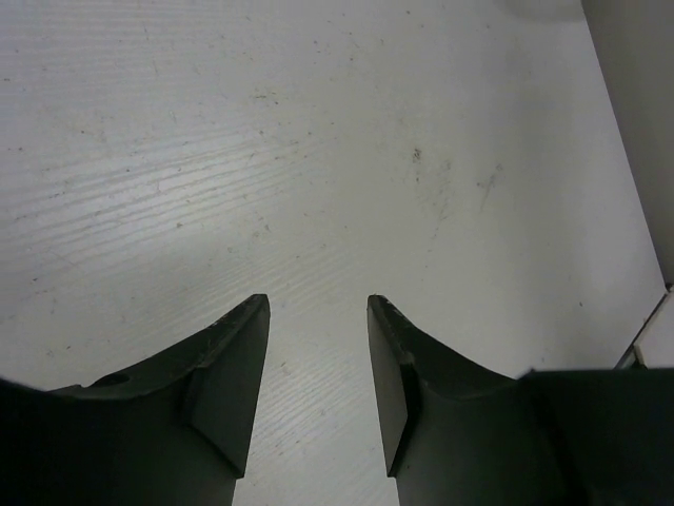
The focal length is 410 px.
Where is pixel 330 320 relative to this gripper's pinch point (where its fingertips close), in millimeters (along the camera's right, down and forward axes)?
(5, 18, 78)

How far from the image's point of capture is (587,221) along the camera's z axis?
424 mm

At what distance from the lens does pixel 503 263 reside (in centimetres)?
32.9

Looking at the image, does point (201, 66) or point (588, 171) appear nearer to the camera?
point (201, 66)

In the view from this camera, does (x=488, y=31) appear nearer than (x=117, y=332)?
No

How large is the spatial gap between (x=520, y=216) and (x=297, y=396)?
0.25 meters

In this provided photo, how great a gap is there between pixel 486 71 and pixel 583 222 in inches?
7.52

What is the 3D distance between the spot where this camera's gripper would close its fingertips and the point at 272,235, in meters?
0.07

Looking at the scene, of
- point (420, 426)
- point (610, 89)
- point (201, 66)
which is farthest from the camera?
point (610, 89)

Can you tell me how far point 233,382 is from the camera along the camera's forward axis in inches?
4.09

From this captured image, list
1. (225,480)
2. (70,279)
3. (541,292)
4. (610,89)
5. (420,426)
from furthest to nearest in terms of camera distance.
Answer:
(610,89)
(541,292)
(70,279)
(225,480)
(420,426)

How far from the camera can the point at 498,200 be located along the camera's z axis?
33.5 cm

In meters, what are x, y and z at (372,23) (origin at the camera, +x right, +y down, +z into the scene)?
(0.029, -0.159, 0.275)

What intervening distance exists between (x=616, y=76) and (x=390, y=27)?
1.349 feet

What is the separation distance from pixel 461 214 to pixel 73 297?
251 mm

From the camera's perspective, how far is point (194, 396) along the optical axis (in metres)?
0.08

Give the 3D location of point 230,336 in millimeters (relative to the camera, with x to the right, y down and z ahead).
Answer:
(-25, 20, 103)

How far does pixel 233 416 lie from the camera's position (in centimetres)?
10.4

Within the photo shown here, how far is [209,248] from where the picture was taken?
19.3cm

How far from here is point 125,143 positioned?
178 millimetres

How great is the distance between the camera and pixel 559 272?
0.38 m

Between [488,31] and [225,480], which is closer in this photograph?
[225,480]

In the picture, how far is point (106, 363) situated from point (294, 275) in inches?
3.75

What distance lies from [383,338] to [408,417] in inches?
1.34

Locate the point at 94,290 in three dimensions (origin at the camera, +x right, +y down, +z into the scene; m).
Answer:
(-0.095, 0.013, 0.164)

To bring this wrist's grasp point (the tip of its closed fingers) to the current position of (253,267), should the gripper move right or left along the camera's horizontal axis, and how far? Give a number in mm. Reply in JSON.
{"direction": "left", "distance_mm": 33}

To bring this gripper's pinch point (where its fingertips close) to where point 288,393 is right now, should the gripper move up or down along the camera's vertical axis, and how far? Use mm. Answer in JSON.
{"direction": "down", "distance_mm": 51}
